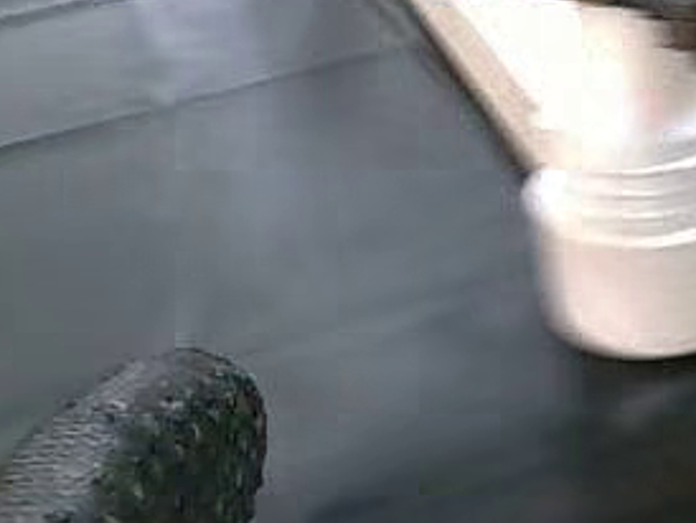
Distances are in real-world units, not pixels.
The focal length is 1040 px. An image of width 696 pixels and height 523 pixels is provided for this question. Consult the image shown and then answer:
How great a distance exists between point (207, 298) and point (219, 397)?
0.610 ft

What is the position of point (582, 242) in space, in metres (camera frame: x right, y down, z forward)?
(0.047, -0.004, 0.203)

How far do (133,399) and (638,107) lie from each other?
0.130 meters

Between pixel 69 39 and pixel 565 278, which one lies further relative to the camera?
pixel 69 39

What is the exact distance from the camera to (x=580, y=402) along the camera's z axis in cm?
21.0

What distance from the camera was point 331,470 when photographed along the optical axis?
209 millimetres

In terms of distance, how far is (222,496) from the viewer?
0.088 m

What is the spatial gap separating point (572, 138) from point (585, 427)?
0.191 ft

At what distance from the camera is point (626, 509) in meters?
0.192

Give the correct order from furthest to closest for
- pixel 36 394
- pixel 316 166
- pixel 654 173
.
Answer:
pixel 316 166, pixel 36 394, pixel 654 173

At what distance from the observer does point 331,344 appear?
0.245 m

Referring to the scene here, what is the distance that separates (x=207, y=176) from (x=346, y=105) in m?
0.061

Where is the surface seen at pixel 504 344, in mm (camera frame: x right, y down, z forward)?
(36, 19, 231)

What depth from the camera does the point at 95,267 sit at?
302 millimetres

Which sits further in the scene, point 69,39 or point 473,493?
point 69,39

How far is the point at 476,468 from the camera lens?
0.658 feet

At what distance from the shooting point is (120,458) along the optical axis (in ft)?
0.249

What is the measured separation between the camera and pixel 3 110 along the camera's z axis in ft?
1.412

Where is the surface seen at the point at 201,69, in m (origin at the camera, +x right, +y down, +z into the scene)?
(-0.058, -0.077, 0.431)

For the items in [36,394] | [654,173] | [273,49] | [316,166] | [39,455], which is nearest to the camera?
[39,455]

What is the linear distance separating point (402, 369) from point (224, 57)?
24.2 centimetres

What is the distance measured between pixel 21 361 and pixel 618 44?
0.168m

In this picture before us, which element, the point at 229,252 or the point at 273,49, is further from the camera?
the point at 273,49
